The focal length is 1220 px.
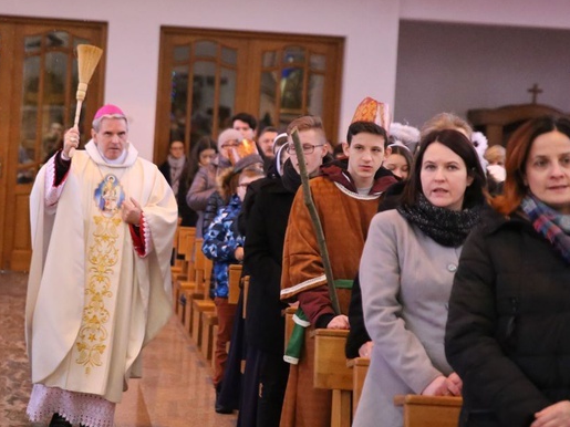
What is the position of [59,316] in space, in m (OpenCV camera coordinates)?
(-1.12, 0.51, 6.04)

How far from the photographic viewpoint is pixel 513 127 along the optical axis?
16.3 metres

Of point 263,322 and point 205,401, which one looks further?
point 205,401

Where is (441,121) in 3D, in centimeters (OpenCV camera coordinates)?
(60, -36, 476)

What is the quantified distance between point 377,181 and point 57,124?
10169mm

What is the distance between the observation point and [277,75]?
47.4 feet

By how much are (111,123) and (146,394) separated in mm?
1980

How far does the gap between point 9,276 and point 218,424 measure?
7.32 m

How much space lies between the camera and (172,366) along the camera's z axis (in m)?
8.46

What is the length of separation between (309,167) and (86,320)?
168 centimetres

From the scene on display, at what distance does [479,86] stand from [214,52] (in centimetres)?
458

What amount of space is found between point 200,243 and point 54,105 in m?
5.37

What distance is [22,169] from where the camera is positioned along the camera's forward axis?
14.1 metres

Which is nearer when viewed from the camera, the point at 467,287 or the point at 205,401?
the point at 467,287

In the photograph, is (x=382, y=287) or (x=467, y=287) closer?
(x=467, y=287)

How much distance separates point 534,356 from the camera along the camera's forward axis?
8.83 ft

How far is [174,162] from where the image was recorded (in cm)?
1363

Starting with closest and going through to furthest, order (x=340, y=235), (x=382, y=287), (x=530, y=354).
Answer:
1. (x=530, y=354)
2. (x=382, y=287)
3. (x=340, y=235)

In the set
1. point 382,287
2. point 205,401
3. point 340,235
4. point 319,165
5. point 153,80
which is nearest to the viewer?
point 382,287

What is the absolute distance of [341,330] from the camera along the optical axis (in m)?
4.12

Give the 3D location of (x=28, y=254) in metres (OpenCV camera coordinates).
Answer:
(-2.95, 0.48, 13.99)

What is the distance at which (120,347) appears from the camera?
6138mm

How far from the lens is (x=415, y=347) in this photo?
3.29 m
